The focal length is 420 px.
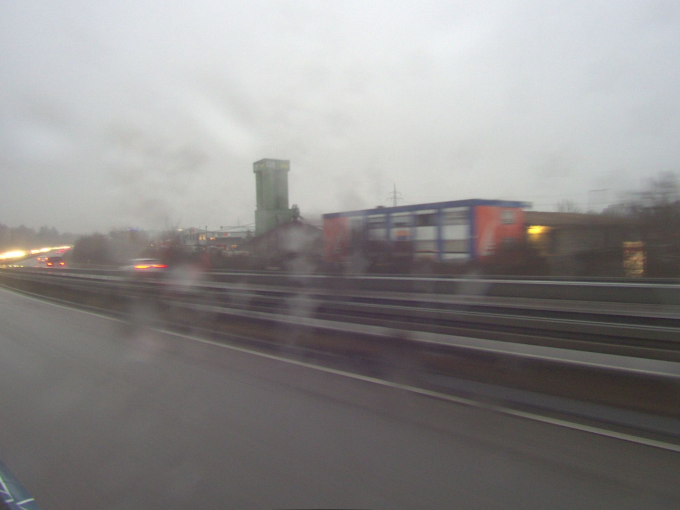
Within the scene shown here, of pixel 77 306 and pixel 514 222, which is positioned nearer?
pixel 77 306

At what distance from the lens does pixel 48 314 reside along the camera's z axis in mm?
12168

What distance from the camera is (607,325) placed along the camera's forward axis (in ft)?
15.7

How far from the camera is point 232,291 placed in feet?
34.6

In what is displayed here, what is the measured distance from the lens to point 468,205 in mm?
44633

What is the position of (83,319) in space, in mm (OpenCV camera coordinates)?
(-6737, 1649, 10938)

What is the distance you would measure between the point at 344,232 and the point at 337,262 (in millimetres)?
2193

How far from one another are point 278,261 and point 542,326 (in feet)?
86.9

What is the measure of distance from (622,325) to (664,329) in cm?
40

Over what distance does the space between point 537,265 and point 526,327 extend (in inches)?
596

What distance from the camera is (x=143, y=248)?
65.4m

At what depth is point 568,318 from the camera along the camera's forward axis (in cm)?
544

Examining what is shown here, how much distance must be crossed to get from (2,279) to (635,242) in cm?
3729

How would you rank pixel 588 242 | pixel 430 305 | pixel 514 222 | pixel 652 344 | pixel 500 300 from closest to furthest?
1. pixel 652 344
2. pixel 500 300
3. pixel 430 305
4. pixel 588 242
5. pixel 514 222

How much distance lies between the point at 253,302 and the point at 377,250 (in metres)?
15.8

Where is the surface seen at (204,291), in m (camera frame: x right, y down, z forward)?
(-3.54, 0.93, 10.94)

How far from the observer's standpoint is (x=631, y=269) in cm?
1724

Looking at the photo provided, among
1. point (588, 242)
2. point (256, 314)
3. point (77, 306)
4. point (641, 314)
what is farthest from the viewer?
point (588, 242)

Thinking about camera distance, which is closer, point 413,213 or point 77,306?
point 77,306

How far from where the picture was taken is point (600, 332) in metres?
4.73

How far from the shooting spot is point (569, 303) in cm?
529

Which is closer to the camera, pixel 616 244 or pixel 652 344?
pixel 652 344

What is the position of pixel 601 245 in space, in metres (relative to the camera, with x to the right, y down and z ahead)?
(10.85, -0.38, 18.01)
